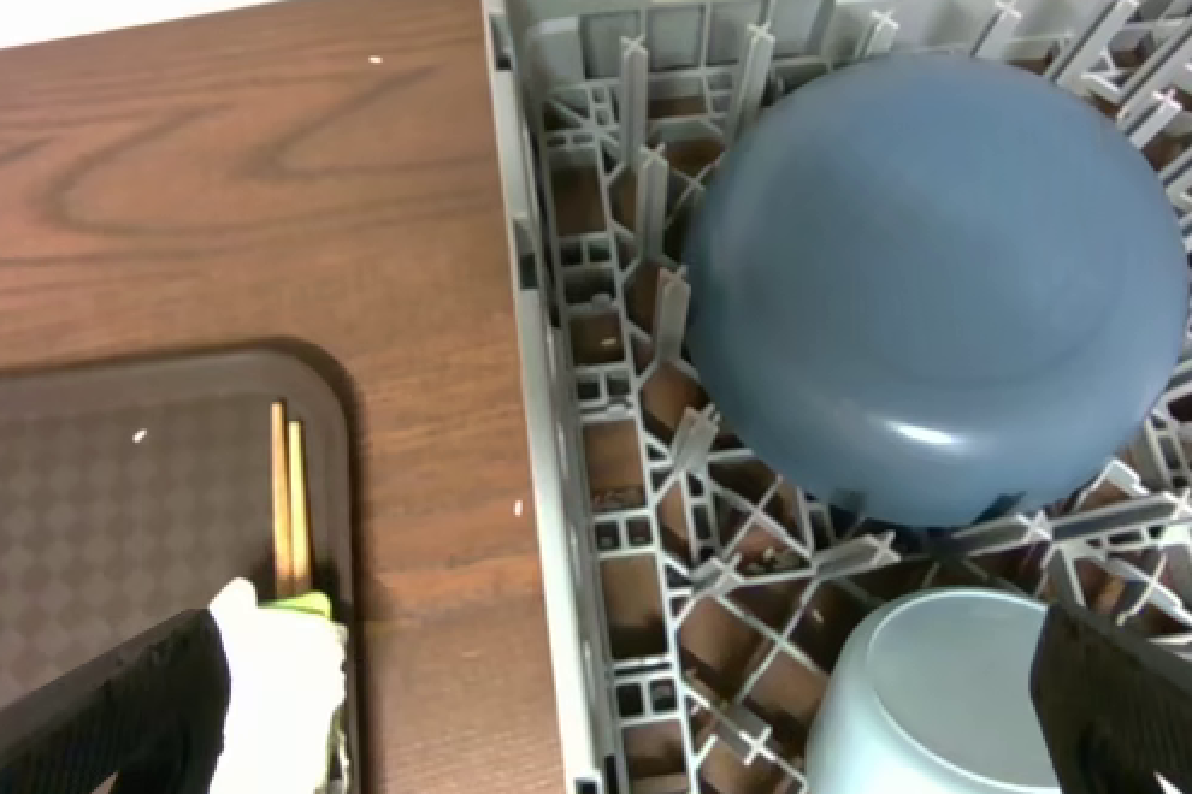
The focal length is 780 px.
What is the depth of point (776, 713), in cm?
32.4
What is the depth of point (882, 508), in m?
0.29
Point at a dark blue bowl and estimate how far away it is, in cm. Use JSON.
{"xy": [940, 268], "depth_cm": 27.9}
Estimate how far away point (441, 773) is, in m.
0.32
